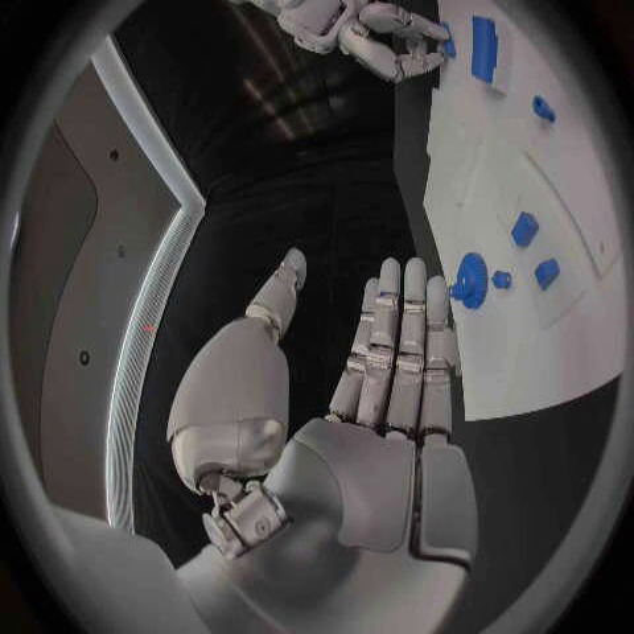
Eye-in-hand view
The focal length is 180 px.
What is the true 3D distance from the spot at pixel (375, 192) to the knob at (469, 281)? 92.0 centimetres
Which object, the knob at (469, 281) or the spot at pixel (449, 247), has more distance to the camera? The spot at pixel (449, 247)
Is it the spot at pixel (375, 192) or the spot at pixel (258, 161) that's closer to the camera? The spot at pixel (375, 192)
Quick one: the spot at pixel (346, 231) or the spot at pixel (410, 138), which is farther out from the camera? The spot at pixel (346, 231)
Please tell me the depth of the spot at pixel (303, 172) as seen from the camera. 112.8 centimetres
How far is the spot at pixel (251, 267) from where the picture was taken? 99.7 centimetres
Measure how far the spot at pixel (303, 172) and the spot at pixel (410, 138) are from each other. 97.1 centimetres
